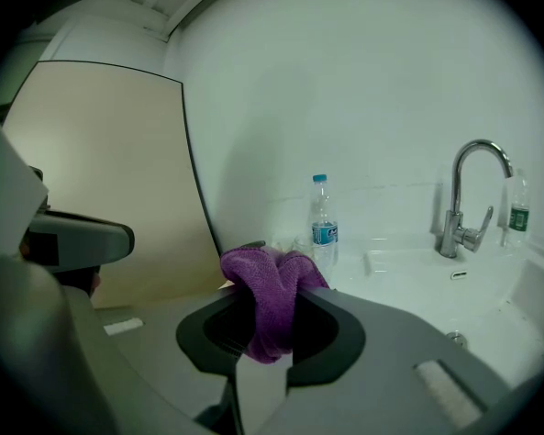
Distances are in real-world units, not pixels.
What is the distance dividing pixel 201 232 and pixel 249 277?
585mm

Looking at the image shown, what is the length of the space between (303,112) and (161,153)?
1.958ft

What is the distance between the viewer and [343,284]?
249mm

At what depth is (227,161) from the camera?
507mm

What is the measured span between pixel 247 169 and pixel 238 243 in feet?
0.98

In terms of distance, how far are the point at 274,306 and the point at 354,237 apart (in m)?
0.35

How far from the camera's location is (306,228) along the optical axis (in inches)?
16.23

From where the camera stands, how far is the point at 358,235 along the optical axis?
340mm

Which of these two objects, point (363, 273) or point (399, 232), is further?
point (399, 232)

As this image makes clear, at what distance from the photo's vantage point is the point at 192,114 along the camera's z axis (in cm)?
56.4

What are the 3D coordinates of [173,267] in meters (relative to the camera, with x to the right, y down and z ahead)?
(-0.385, 0.195, 0.465)

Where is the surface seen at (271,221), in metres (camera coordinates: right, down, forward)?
(-0.003, 0.014, 0.469)

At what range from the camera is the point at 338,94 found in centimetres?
28.0

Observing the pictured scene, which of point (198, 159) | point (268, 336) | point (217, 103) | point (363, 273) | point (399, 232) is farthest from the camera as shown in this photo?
point (198, 159)

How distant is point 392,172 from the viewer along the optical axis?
0.27 metres

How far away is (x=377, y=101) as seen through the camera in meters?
0.24

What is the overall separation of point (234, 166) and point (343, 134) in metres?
0.38

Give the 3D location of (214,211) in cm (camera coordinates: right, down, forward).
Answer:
(-26.0, -2.6, 59.8)

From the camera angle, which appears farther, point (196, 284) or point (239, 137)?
point (196, 284)

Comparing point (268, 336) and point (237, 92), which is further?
point (237, 92)

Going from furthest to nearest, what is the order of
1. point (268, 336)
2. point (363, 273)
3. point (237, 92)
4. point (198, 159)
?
point (198, 159), point (237, 92), point (363, 273), point (268, 336)

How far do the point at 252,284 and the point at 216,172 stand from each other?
1.865 ft

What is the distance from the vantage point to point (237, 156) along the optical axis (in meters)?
0.48
